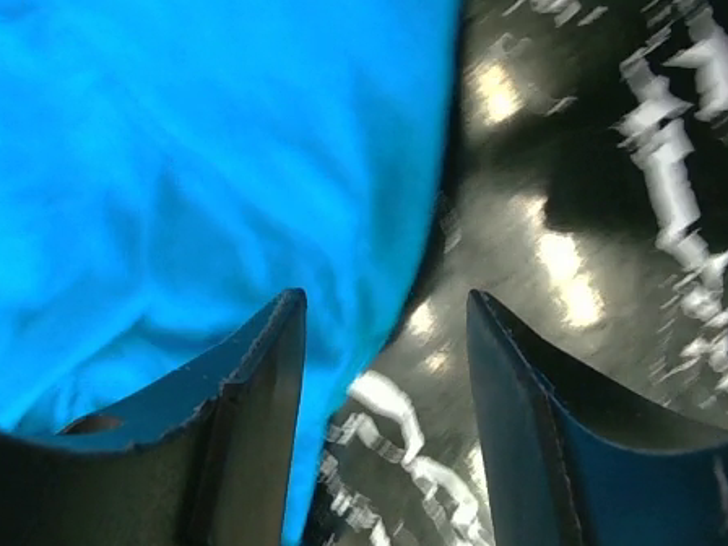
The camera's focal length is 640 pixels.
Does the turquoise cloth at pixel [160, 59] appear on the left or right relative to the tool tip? left
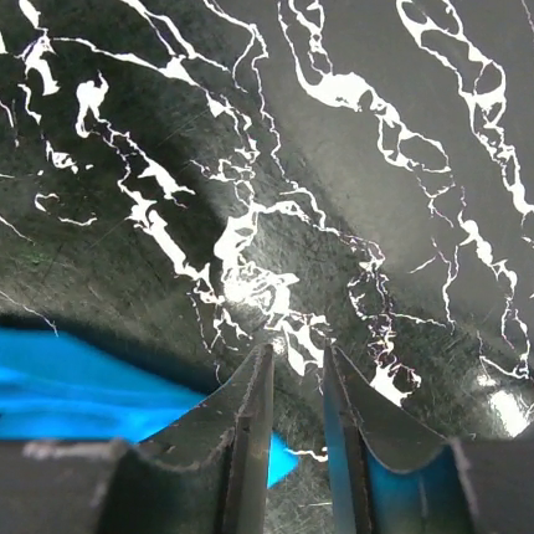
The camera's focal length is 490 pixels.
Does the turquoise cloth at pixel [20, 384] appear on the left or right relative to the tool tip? left
